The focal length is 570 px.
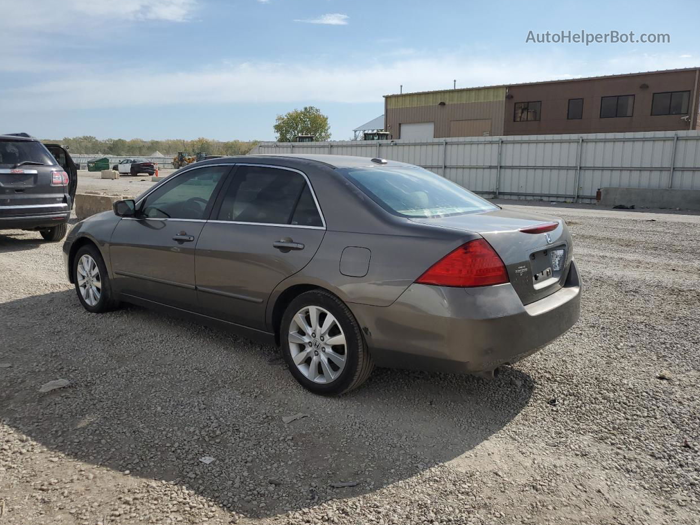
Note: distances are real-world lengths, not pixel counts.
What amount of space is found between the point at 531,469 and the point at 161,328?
3.47m

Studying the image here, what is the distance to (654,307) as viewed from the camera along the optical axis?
19.3 ft

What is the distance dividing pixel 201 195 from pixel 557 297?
111 inches

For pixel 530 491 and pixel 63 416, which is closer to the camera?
pixel 530 491

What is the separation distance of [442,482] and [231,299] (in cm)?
207

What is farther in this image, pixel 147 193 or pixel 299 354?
pixel 147 193

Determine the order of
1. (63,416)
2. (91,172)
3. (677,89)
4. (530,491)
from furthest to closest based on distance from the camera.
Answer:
1. (91,172)
2. (677,89)
3. (63,416)
4. (530,491)

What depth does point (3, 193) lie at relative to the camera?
28.5ft

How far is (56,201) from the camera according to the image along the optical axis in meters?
9.35

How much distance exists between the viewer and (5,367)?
4177 mm

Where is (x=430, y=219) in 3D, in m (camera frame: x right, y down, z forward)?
(0.50, -0.27, 3.55)

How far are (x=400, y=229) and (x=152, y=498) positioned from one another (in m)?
1.92

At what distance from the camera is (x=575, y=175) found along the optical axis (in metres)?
23.1

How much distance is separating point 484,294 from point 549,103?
39278mm

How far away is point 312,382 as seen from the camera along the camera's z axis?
147 inches

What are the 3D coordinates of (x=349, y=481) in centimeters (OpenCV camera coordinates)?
(0, 109, 283)

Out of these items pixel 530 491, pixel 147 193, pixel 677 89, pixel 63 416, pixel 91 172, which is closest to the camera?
pixel 530 491

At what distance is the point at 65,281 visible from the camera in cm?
697

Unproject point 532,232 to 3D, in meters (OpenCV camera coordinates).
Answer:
(1.13, -0.19, 3.54)

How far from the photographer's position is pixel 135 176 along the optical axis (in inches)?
1814

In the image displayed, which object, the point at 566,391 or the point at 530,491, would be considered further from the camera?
the point at 566,391

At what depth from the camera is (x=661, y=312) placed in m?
5.70

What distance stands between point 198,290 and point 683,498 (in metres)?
3.37
